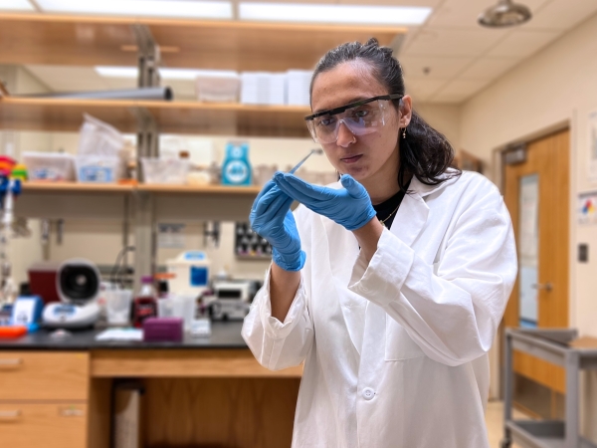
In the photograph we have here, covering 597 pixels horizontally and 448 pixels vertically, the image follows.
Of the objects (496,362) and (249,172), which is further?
(496,362)

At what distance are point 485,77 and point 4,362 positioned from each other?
12.7ft

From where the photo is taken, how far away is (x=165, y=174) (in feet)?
8.55

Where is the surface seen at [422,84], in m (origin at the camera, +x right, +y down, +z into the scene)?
(1.05, -1.18, 4.65)

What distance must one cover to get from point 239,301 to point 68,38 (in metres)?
1.51

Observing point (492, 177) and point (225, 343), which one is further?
point (492, 177)

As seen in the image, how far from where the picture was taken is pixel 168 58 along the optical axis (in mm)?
3000

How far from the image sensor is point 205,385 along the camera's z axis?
2.37m

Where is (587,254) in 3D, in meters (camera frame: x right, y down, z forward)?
(1.70, 0.18, 3.19)

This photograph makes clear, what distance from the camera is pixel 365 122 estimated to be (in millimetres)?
892

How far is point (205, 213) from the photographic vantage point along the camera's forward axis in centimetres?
283

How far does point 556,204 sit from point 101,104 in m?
2.91

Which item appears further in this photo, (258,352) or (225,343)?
(225,343)

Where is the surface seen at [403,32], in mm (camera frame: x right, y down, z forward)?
(474, -863, 2482)

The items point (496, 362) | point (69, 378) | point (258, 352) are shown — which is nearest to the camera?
point (258, 352)

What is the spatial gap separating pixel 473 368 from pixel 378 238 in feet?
1.11

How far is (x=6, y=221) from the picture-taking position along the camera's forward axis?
248 cm

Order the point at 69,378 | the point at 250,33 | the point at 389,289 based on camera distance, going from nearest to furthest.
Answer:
the point at 389,289 < the point at 69,378 < the point at 250,33

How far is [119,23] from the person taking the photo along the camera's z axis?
99.8 inches

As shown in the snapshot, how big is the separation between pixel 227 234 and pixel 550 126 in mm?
2854

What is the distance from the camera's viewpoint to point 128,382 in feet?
7.53

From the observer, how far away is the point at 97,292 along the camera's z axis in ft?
8.19

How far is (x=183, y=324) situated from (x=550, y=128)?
2.77 metres
